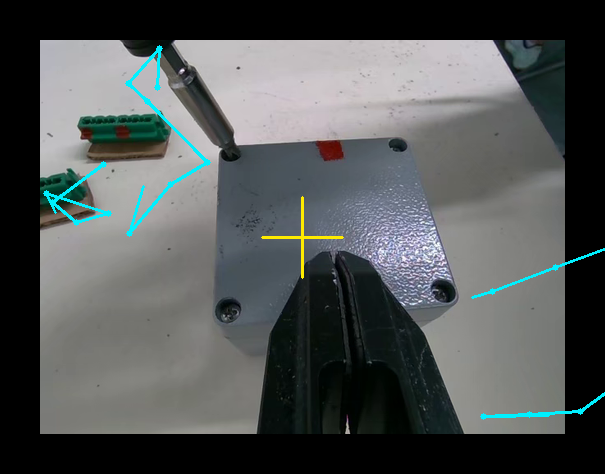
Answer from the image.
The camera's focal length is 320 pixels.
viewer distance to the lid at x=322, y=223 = 111 mm
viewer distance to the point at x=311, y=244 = 108 mm
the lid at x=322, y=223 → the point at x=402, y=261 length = 29 mm
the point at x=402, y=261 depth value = 106 mm
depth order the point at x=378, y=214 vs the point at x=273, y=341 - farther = The point at x=378, y=214
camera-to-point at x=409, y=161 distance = 126 mm
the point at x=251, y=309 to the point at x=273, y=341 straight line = 33 mm
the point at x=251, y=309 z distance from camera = 96 mm
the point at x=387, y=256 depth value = 106 mm
